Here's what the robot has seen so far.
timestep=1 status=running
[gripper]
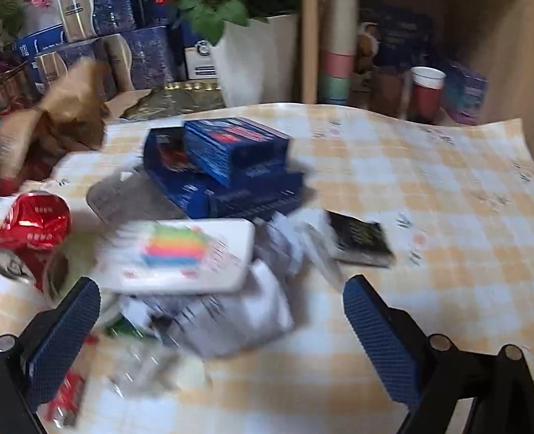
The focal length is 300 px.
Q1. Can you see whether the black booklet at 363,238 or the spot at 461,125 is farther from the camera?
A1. The spot at 461,125

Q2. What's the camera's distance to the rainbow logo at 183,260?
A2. Around 7.3 inches

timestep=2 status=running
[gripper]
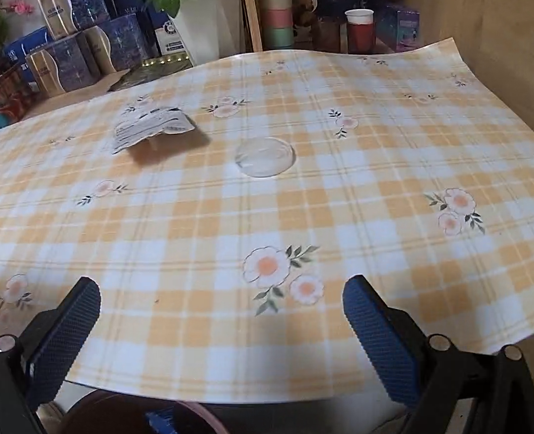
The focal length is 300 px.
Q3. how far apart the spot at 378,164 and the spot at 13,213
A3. Around 19.0 inches

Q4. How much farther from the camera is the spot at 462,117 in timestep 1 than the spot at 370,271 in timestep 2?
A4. 12.2 inches

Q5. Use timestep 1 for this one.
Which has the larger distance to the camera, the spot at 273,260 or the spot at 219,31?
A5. The spot at 219,31

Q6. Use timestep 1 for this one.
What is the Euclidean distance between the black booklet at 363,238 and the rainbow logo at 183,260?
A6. Around 6.3 inches

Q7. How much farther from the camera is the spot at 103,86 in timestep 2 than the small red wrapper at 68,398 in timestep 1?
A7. 20.8 inches

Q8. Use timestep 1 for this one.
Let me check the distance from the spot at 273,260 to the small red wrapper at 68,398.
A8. Around 7.3 inches

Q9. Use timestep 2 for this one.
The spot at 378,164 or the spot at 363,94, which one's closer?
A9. The spot at 378,164

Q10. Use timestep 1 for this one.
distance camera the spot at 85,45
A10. Around 21.1 inches

